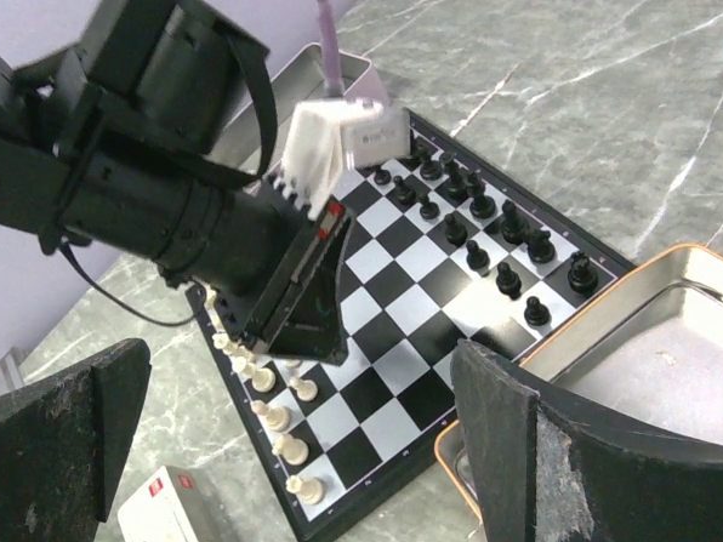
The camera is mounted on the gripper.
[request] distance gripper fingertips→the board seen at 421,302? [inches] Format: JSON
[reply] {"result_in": 10.1}
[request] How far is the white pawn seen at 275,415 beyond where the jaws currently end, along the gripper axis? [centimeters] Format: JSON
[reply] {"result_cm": 9.9}
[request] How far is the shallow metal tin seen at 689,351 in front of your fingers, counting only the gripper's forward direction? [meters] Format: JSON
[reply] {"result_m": 0.088}
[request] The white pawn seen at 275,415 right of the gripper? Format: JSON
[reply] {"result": false}
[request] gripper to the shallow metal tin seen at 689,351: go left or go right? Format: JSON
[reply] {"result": "right"}
